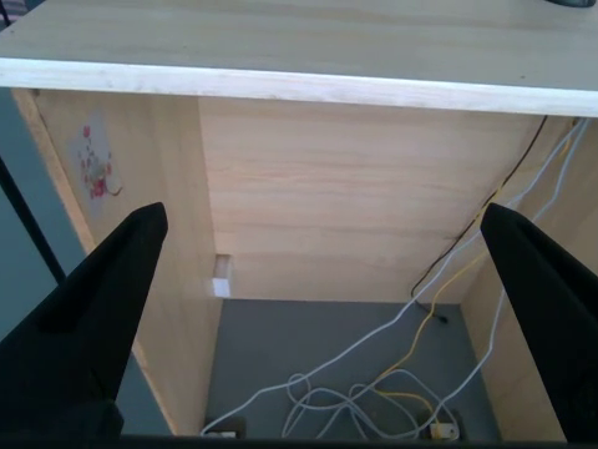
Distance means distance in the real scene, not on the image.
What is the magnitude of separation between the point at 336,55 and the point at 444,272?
1047mm

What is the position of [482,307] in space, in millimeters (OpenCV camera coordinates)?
(524, 237, 1166)

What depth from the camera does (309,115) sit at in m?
0.847

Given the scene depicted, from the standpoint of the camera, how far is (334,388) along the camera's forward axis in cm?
111.6

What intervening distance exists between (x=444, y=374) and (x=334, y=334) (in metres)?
0.325

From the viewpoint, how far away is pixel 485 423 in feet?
3.528

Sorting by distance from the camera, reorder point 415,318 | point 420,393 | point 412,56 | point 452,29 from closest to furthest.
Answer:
point 412,56
point 452,29
point 420,393
point 415,318

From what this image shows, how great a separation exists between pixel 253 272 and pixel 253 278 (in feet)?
0.092

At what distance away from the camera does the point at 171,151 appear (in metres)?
0.633

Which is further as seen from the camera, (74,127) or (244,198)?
(244,198)

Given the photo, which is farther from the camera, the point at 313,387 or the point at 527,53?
the point at 313,387

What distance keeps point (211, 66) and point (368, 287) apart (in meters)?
1.085

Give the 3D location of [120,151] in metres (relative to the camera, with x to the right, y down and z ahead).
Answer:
(-0.187, -0.076, 0.434)

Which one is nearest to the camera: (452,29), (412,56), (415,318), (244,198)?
(412,56)

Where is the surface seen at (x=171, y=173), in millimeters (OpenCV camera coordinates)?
(-196, -77, 637)

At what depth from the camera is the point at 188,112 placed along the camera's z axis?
29.23 inches

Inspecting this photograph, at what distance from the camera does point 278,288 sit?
4.099 ft

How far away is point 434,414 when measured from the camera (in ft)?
3.529

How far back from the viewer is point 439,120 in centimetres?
85.8

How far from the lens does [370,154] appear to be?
2.994 feet

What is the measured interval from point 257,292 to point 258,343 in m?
0.153

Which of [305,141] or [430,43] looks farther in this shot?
[305,141]

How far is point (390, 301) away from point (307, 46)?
112.6 centimetres
